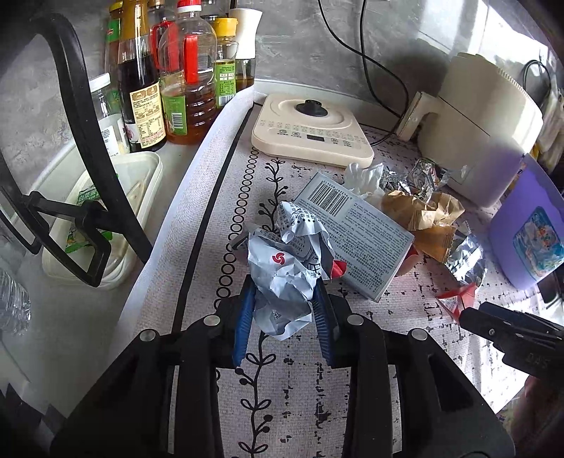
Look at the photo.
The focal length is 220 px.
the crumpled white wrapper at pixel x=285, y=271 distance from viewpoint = 11.1 cm.
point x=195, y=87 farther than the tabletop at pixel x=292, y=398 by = 10.8 cm.
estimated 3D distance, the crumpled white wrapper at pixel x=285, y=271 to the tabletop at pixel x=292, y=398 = 9.5 cm.
